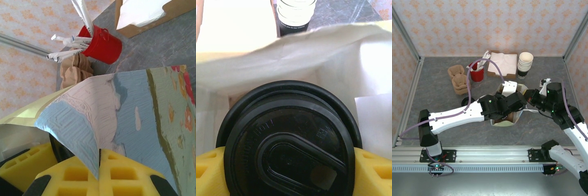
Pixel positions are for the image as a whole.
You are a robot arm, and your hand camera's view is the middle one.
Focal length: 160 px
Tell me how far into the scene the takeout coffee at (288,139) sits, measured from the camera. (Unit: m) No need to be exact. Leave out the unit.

0.08

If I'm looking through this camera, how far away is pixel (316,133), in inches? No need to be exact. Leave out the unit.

3

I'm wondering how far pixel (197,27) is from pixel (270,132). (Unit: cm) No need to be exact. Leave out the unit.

45

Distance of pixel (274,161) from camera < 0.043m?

no

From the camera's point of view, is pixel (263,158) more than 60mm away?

yes

